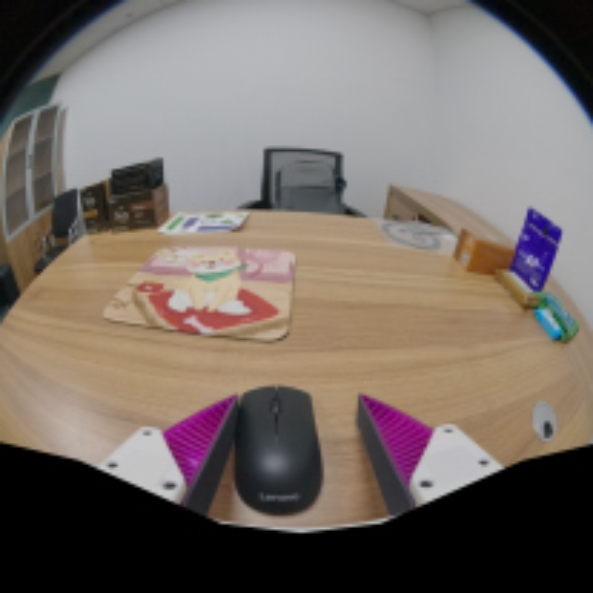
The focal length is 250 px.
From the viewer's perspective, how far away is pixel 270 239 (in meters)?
0.472

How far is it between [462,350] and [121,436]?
15.08 inches

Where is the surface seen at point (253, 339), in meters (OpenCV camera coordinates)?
(-0.046, 0.045, 0.261)

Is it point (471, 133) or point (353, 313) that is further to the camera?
point (471, 133)

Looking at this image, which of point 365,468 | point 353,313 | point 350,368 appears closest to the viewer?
point 365,468

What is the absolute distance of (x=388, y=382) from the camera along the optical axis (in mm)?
224

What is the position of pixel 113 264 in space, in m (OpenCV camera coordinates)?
(-0.346, -0.063, 0.376)

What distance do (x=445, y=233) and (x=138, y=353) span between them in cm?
75.9

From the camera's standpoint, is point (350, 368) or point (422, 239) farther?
point (422, 239)

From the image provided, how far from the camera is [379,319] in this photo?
301 mm

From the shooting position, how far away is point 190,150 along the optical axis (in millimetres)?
1409

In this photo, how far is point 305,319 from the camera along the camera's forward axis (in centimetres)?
29.3

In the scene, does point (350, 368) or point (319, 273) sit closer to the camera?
point (350, 368)

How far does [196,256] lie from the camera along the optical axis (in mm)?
401

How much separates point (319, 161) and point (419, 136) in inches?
35.90

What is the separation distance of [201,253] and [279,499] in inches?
15.35

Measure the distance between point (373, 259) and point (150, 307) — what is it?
0.371 m

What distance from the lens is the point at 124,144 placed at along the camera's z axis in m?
1.281

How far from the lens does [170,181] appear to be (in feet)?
5.006

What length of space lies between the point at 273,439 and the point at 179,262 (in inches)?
13.41

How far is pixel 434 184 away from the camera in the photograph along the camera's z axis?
60.48 inches

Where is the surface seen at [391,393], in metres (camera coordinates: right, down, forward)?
(0.090, 0.092, 0.213)

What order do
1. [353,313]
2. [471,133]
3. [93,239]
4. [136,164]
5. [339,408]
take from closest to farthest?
[339,408] → [353,313] → [136,164] → [93,239] → [471,133]
